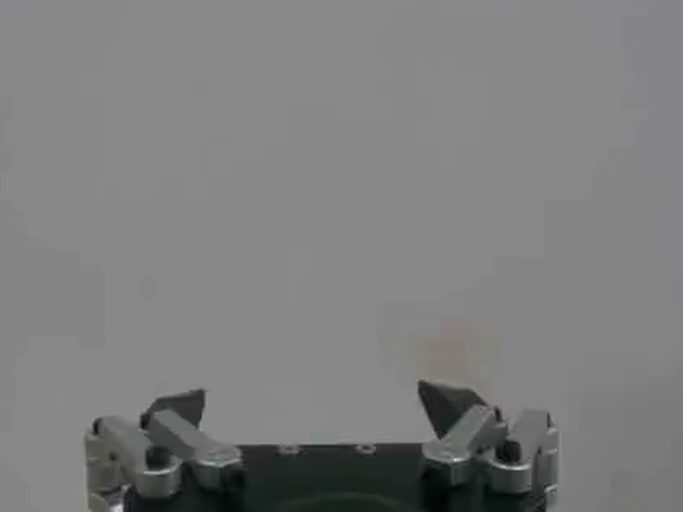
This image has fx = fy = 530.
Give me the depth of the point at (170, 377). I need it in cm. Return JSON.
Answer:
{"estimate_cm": 57.4}
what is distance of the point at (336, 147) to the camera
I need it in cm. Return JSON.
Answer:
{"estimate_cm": 59.6}
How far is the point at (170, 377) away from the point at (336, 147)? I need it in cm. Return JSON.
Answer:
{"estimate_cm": 31.8}
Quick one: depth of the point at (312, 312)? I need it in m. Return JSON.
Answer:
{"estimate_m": 0.586}
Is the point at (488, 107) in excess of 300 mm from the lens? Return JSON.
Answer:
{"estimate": true}
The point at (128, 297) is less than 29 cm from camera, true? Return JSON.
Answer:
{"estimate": false}
